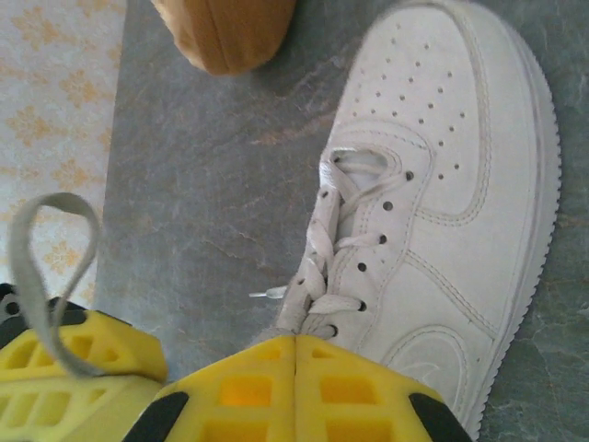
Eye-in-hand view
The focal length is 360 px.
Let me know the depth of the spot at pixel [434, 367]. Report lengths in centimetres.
Looks like 13.0 cm.
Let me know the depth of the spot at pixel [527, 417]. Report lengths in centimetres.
Looks like 16.2 cm.
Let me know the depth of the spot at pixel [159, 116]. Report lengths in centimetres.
Looks like 43.6 cm.
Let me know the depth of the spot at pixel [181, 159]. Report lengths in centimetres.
Looks like 39.4 cm.
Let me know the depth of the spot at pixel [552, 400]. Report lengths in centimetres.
Looks like 15.5 cm.
